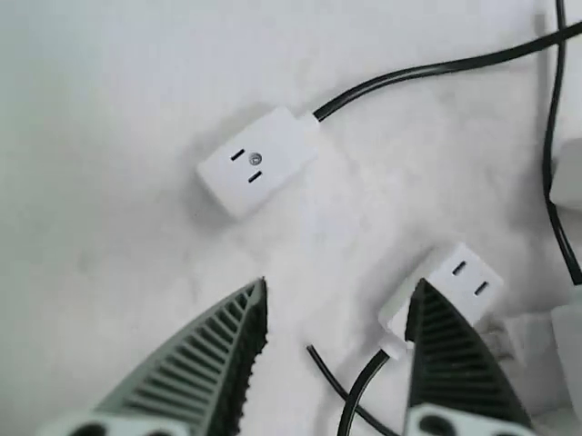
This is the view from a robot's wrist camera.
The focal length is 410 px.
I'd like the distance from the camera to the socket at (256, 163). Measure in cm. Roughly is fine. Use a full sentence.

The socket at (256, 163) lies at roughly 19 cm from the camera.

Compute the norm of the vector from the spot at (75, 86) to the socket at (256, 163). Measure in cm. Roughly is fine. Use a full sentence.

The 3D distance between the spot at (75, 86) and the socket at (256, 163) comes to 10 cm.

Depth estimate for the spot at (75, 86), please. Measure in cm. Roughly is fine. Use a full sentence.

The camera sees the spot at (75, 86) at a depth of 21 cm.

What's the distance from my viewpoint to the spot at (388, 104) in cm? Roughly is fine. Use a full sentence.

Measured from the camera, the spot at (388, 104) is 20 cm away.

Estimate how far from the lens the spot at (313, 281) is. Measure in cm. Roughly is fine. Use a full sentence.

The spot at (313, 281) sits 20 cm from the camera.

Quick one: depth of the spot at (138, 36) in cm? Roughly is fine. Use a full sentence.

From where the picture was taken, the spot at (138, 36) is about 21 cm away.

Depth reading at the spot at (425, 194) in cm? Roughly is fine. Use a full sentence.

The spot at (425, 194) is at a depth of 20 cm.

